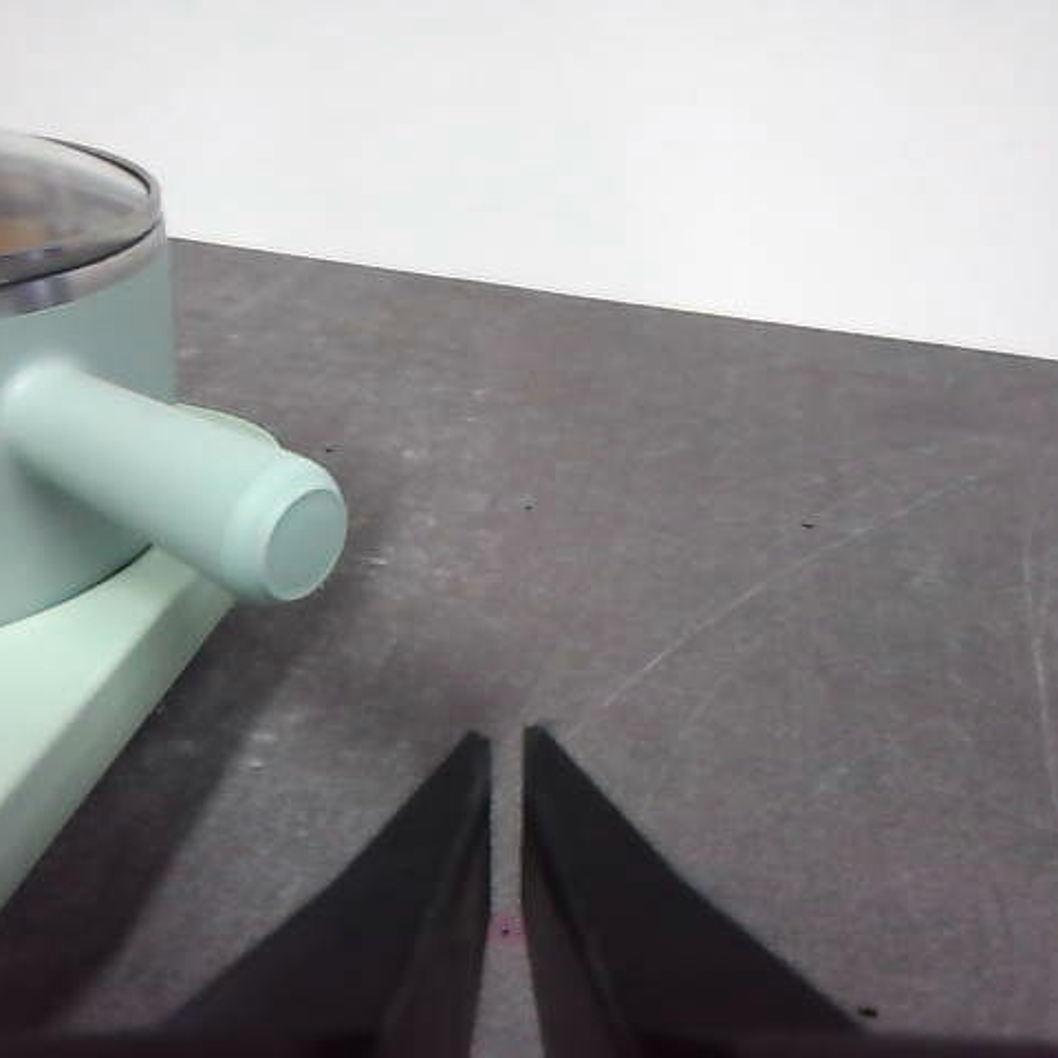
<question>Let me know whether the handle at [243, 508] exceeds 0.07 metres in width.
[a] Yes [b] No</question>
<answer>[b] No</answer>
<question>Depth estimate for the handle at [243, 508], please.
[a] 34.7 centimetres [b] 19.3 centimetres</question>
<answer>[b] 19.3 centimetres</answer>
